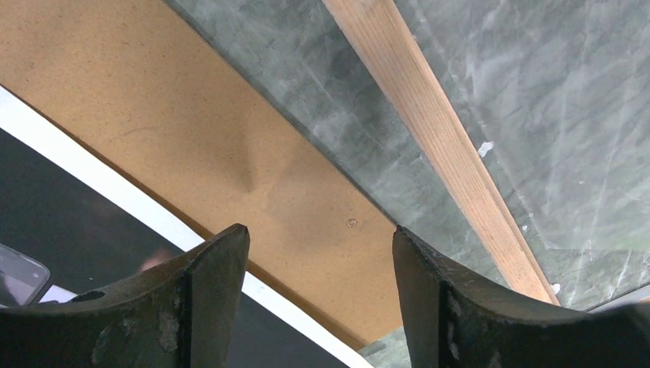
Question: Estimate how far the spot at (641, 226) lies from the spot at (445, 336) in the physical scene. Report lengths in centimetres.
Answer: about 20 cm

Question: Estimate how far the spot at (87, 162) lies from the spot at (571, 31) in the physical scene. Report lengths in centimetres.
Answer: about 21 cm

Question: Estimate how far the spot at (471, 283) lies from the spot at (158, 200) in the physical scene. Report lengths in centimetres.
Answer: about 14 cm

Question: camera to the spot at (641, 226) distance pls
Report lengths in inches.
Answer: about 8 in

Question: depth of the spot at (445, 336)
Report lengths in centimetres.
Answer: about 8 cm

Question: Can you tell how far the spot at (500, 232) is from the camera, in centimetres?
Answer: about 19 cm

